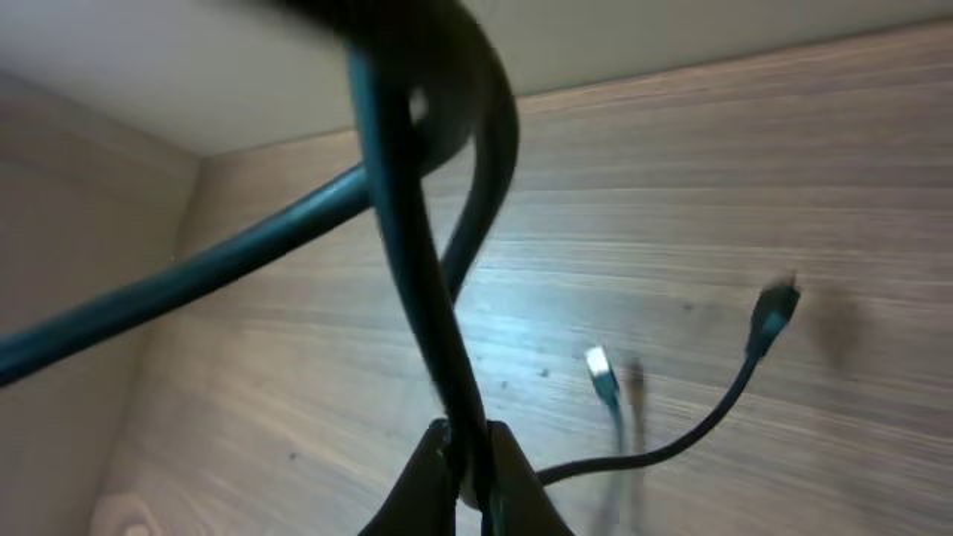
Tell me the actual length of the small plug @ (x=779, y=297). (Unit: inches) approximately 2.0 inches
